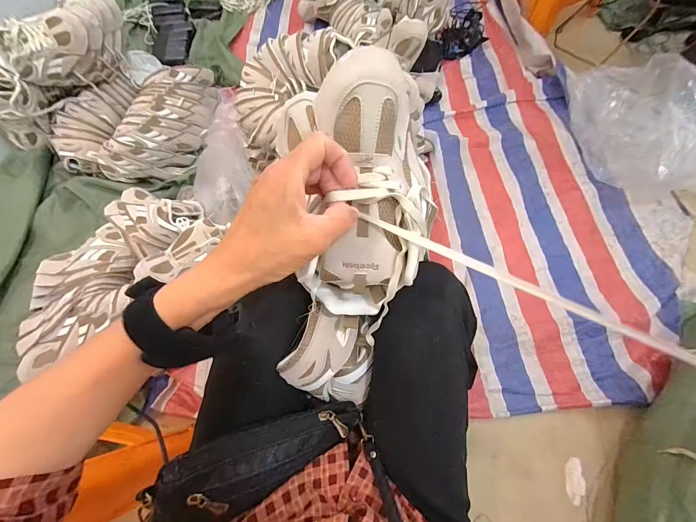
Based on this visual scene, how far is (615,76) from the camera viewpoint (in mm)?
928

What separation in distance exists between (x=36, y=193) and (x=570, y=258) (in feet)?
5.15

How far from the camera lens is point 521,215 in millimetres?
916

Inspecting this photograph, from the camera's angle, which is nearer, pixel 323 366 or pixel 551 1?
pixel 323 366

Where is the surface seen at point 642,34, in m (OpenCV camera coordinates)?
(1.124, -0.864, 1.181)

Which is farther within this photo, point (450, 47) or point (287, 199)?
point (450, 47)

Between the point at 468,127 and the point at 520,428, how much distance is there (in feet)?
2.98

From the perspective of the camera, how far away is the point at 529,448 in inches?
28.48

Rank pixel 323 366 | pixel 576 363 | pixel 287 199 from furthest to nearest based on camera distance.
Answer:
1. pixel 576 363
2. pixel 323 366
3. pixel 287 199

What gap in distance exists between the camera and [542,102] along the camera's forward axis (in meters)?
1.05

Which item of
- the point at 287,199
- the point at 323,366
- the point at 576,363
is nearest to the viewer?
the point at 287,199

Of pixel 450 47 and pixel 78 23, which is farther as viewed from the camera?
pixel 450 47

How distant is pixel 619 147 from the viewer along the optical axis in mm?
901

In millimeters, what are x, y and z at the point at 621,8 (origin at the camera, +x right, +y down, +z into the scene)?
(1074, -990, 1216)

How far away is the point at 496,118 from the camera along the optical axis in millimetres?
1059

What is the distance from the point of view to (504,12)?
1.19 meters

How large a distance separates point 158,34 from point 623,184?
1672 millimetres

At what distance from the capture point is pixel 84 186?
0.91 m

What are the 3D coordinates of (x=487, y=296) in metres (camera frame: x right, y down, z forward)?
(0.380, 0.096, 0.841)

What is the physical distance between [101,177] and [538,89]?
4.750ft

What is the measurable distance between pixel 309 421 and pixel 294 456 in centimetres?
3.5

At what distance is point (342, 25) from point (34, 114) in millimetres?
997

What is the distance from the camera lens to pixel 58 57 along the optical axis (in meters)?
0.81
